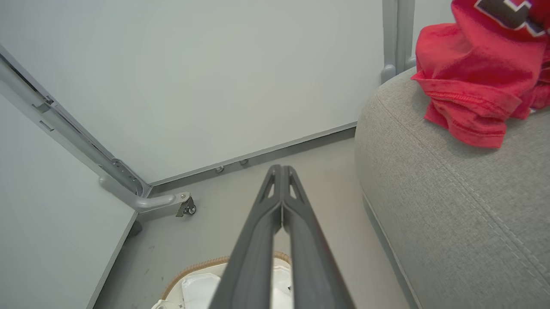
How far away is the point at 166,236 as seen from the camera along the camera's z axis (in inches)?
29.00

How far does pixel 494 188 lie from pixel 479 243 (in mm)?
50

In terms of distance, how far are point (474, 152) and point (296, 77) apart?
488 millimetres

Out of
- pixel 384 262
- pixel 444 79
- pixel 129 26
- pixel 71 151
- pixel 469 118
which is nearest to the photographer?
pixel 469 118

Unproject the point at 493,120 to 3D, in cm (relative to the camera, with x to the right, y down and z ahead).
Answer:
(20.0, -3.0, 18.2)

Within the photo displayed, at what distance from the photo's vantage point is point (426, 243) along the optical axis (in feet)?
0.755

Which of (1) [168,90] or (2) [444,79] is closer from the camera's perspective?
(2) [444,79]

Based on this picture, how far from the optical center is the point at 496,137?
0.183 meters

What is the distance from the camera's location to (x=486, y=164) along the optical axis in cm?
19.0

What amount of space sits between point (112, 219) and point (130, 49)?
52.4 cm

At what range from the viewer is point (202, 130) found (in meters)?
0.718

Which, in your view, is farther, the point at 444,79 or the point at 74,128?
the point at 74,128

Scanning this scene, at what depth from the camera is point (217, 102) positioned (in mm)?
654

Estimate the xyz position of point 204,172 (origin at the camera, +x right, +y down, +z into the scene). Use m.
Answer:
(-0.312, 0.085, 0.938)

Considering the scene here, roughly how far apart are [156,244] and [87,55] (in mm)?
619

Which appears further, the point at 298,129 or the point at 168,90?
the point at 298,129

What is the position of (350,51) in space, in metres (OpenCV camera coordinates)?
(0.210, -0.284, 0.577)

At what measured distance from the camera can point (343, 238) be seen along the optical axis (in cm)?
52.4

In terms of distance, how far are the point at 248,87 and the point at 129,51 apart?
33.0cm

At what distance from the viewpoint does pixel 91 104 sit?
63.5 centimetres

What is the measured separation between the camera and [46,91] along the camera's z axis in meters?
0.593

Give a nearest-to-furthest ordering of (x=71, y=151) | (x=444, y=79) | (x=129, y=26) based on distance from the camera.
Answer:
(x=444, y=79) → (x=129, y=26) → (x=71, y=151)

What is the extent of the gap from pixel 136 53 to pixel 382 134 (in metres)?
0.631
